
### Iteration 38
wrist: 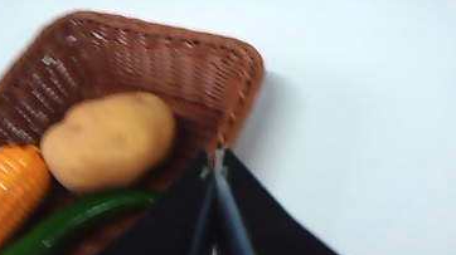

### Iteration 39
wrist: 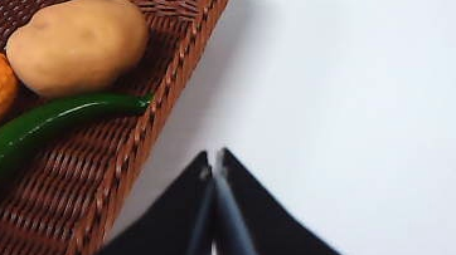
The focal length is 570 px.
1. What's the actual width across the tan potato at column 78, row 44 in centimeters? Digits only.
6.1
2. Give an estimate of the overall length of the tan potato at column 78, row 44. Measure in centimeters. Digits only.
9.2
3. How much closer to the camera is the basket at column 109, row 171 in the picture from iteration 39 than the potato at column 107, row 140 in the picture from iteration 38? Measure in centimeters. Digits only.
8.3
